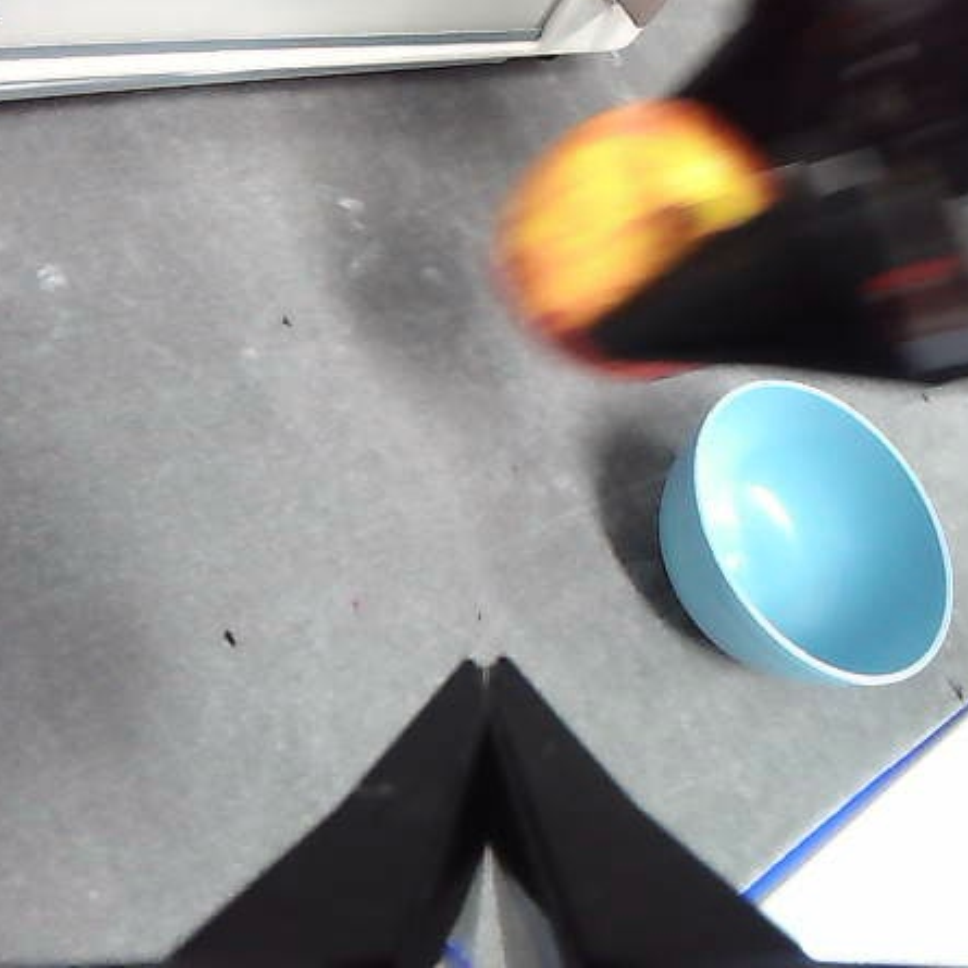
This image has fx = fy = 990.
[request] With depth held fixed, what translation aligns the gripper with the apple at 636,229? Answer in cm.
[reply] 3.4 cm to the right and 3.8 cm up to line up with the apple at 636,229.
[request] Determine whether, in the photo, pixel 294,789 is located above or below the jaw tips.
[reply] Pixel 294,789 appears below the jaw tips in the photo.
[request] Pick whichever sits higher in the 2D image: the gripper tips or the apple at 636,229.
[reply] In the 2D image, the apple at 636,229 appears higher than the gripper tips.
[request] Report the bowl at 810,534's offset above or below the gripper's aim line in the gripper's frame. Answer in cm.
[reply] The up/down move of the end effector in its own frame that lines it up with the bowl at 810,534 is 11.3 cm down.
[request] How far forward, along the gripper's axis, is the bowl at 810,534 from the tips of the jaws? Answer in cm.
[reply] 28.2 cm.
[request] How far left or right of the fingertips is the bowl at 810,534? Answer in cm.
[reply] Best guess: 13.7 cm to the right.
